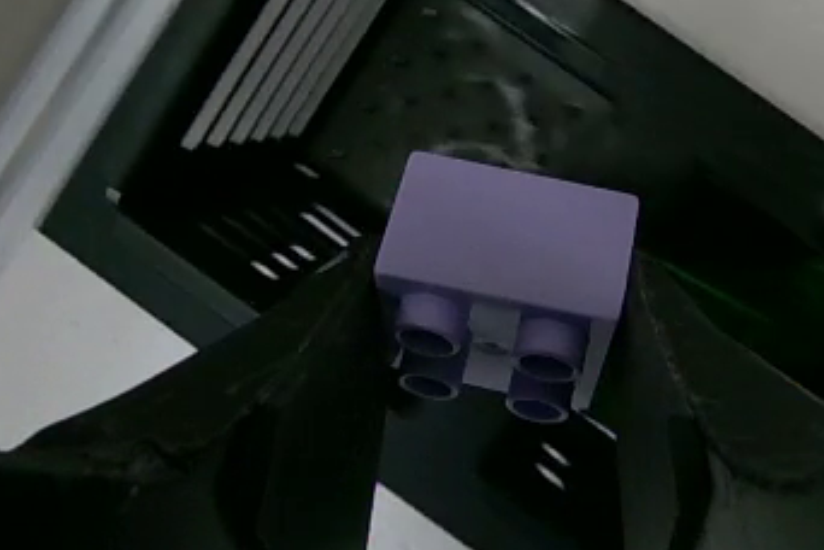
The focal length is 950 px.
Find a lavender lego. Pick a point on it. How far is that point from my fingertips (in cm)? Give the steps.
Where the fingertips would meet: at (501, 264), depth ≈ 14.9 cm
Lavender lego: at (504, 264), depth ≈ 12.0 cm
Ahead = object depth − fingertip depth = 12.0 − 14.9 = -2.9 cm
Right of the fingertips ≈ 0.2 cm
Down from the fingertips ≈ -0.3 cm
Total distance = √(ahead² + right² + down²) = √((-2.9)² + 0.2² + (-0.3)²) = 2.9 cm
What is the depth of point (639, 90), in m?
0.182
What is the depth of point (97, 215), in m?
0.194
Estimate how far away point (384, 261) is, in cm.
12.0
